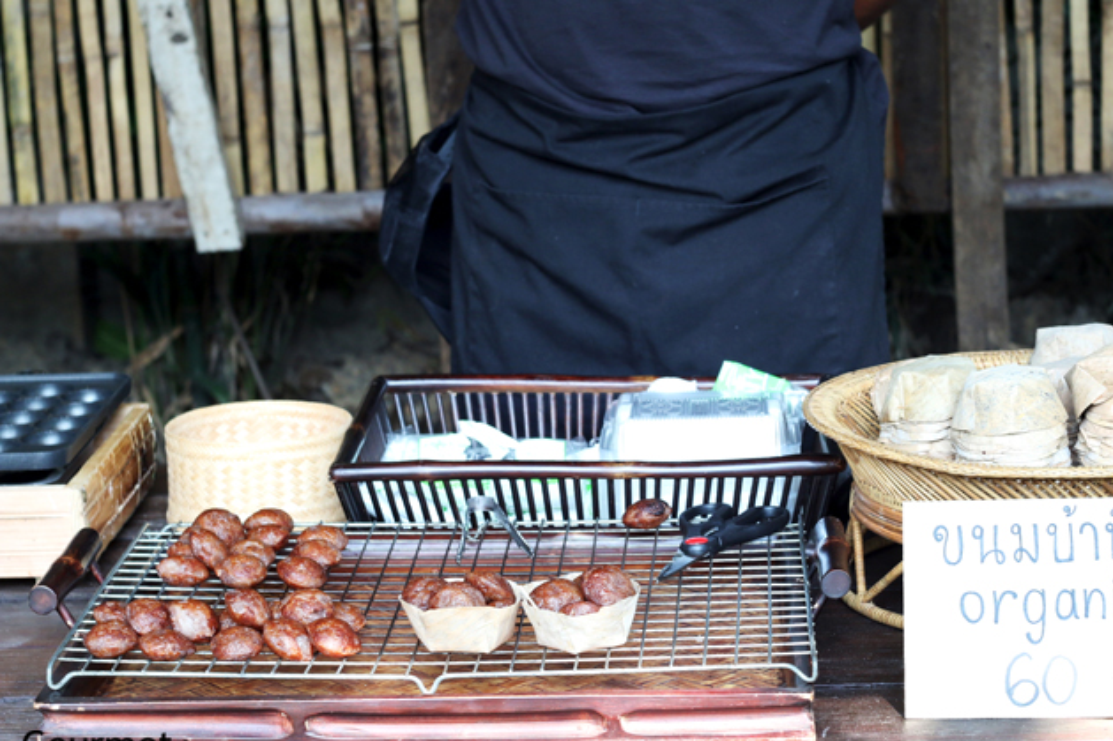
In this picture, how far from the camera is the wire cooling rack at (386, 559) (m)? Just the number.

1.29

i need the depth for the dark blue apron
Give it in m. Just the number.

1.66

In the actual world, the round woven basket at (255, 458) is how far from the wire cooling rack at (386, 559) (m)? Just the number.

0.14

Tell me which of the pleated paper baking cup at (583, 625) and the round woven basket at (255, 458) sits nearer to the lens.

pleated paper baking cup

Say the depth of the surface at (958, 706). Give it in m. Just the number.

1.14

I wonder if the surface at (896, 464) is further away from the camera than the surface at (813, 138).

nope

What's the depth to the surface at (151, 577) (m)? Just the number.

1.27

